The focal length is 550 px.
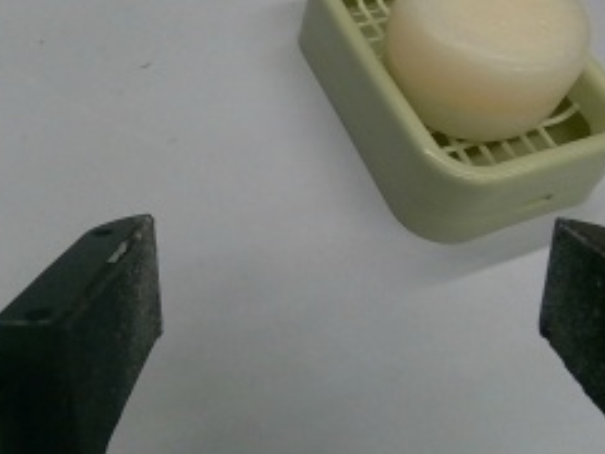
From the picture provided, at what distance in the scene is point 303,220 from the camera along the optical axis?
0.188 m

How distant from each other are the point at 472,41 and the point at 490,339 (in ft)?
0.304

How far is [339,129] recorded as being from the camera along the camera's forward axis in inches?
8.27

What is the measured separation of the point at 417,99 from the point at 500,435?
106mm

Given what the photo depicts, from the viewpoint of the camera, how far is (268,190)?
193 millimetres

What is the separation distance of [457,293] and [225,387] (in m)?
0.080

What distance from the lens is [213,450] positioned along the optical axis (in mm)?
148

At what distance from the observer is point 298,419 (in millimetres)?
154

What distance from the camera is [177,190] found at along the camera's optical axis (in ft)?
0.620

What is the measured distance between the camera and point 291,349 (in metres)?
0.164

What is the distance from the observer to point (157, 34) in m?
0.227

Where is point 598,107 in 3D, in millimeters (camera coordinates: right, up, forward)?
(104, 42, 192)

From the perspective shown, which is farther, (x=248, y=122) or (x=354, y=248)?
(x=248, y=122)

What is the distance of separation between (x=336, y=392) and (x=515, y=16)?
0.130 m

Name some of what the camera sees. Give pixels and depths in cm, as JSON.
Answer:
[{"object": "dish", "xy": [419, 187], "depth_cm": 17.5}]

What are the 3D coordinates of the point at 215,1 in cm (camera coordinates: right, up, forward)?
(-3.9, 10.0, 24.1)

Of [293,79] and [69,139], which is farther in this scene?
[293,79]

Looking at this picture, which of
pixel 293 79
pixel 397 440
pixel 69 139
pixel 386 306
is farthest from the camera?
pixel 293 79
